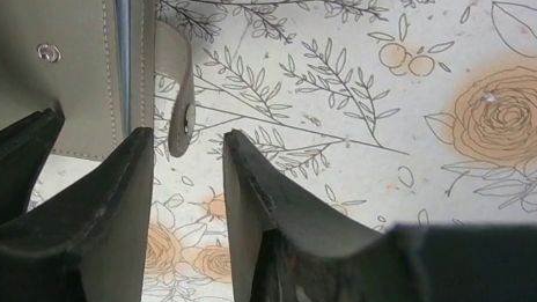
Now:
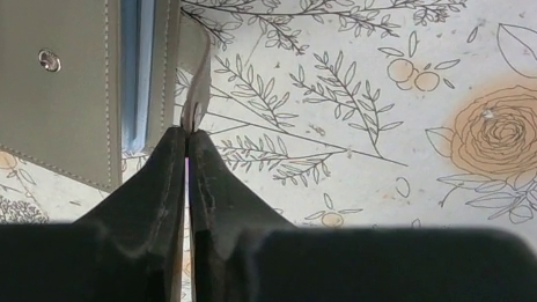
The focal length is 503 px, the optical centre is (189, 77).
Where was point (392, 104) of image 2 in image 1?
[387, 91]
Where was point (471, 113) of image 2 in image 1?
[471, 97]
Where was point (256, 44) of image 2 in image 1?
[243, 35]
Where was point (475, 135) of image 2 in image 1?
[477, 120]
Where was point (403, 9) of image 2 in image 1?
out of view
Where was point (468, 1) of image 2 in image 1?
out of view
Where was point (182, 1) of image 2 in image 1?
out of view
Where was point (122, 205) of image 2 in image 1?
on the gripper
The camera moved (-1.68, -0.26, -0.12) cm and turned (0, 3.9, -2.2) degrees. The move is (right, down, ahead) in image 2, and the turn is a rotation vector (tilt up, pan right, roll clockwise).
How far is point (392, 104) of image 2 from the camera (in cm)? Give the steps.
Same point in image 1: (387, 91)
Lens distortion: small
Without the rotation = (387, 91) rotated by (0, -3.9, 2.2) degrees = (348, 97)
Parallax in x = 348 - 392 = -44 px
Pixels from centre = 348 - 189 = 159 px
Depth = (focal length · move right - pixels from centre · move ahead) / parallax = (503 · (-1.68) - 159 · (-0.12)) / (-44) = (-845.04 - (-19.08)) / (-44) = -825.96 / (-44) = 18.8 cm
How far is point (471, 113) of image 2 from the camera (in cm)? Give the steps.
Same point in image 1: (471, 97)
Lens distortion: small
Without the rotation = (471, 97) rotated by (0, -3.9, 2.2) degrees = (427, 106)
Parallax in x = 427 - 471 = -44 px
Pixels from centre = 427 - 189 = 238 px
Depth = (focal length · move right - pixels from centre · move ahead) / parallax = (503 · (-1.68) - 238 · (-0.12)) / (-44) = (-845.04 - (-28.56)) / (-44) = -816.48 / (-44) = 18.6 cm
